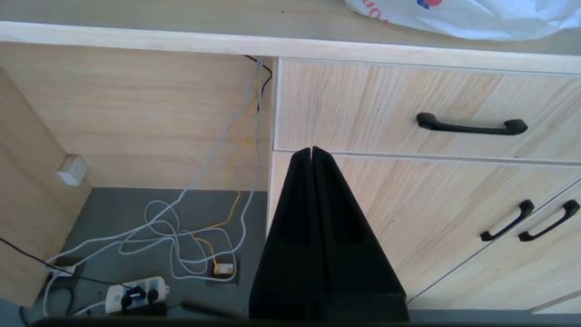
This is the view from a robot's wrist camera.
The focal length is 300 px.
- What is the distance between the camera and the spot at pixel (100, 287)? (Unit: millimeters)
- ~969 millimeters.
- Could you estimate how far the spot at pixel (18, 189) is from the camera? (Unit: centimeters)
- ~84.2 centimeters.
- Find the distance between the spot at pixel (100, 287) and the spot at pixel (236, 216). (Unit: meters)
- ~0.483 meters.
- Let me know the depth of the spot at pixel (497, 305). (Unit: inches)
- ~37.5 inches.
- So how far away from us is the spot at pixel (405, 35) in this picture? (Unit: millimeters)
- ~284 millimeters.
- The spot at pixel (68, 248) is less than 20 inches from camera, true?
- Nope.
